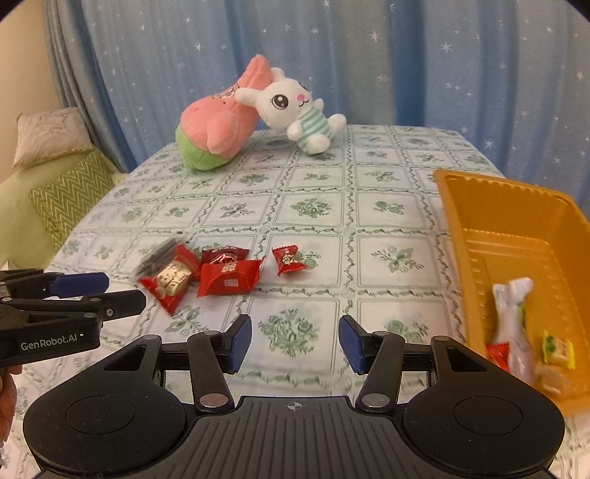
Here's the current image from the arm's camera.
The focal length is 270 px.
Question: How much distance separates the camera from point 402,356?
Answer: Roughly 7.8cm from the viewpoint.

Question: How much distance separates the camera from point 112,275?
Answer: Roughly 30.8cm from the viewpoint.

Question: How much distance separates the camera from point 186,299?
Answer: Roughly 26.6cm from the viewpoint.

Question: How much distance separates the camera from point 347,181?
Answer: Roughly 38.9cm from the viewpoint.

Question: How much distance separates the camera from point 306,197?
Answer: Roughly 36.7cm from the viewpoint.

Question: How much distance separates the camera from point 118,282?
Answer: Roughly 29.7cm from the viewpoint.

